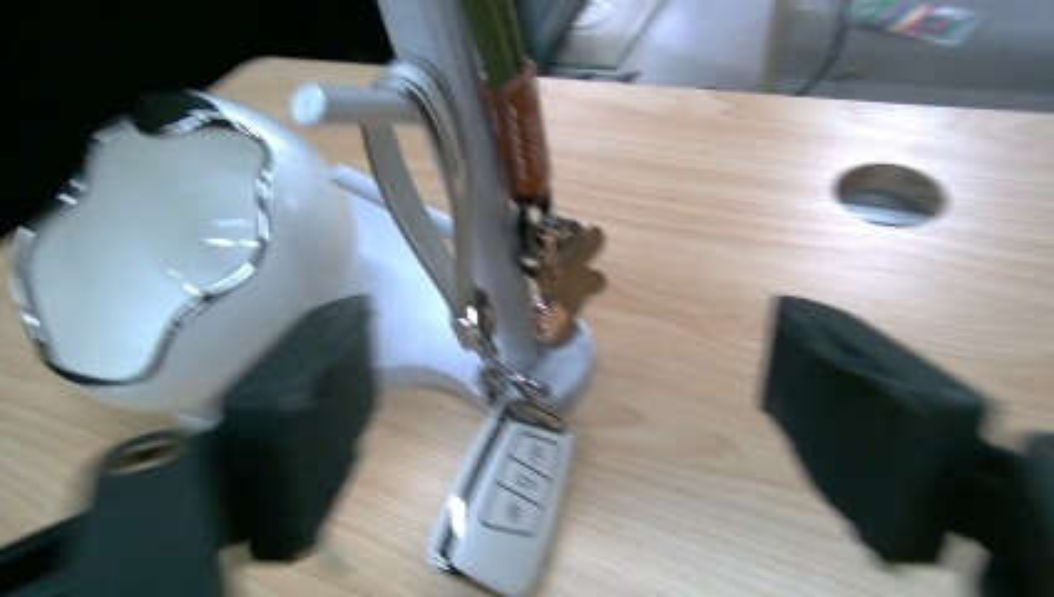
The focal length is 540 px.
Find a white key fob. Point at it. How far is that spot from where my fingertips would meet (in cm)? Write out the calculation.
Where the fingertips would meet: at (568, 329), depth ~ 11.2 cm
White key fob: at (493, 536), depth ~ 17.4 cm
Forward = object depth - fingertip depth = 17.4 - 11.2 = 6.2 cm
Right of the fingertips ~ -1.9 cm
Down from the fingertips ~ 7.0 cm
Total distance = sqrt(forward**2 + right**2 + down**2) = sqrt(6.2**2 + (-1.9)**2 + 7.0**2) = 9.5 cm
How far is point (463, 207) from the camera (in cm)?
15.9
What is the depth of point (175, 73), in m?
0.67
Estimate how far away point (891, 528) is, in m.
0.07
